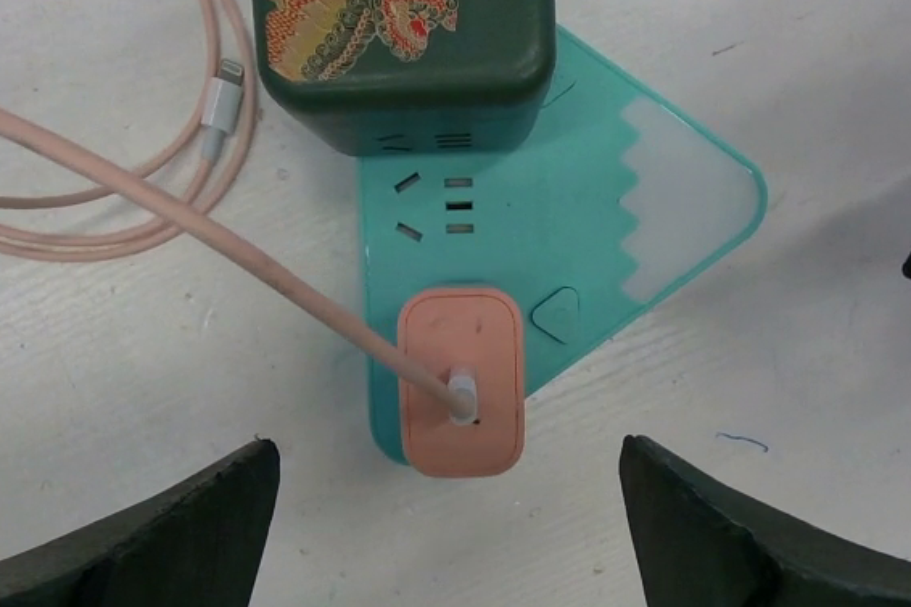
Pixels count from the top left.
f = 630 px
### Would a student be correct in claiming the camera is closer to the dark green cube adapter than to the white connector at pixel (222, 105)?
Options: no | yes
yes

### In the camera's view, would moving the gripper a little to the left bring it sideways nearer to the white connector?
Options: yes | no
yes

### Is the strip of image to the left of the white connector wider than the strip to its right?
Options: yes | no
no

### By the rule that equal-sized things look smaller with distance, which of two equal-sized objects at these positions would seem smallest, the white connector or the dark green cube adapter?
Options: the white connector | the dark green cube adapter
the white connector

